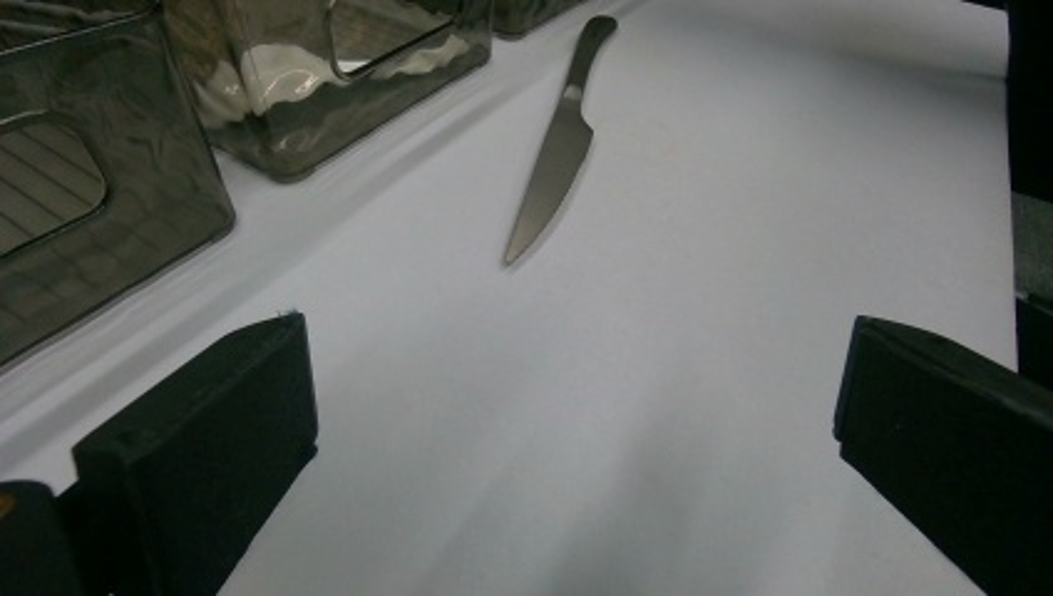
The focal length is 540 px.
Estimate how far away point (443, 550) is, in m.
0.135
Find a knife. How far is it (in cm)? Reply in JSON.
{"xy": [567, 137], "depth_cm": 25.6}
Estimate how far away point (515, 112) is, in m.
0.273
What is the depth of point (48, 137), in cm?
21.5
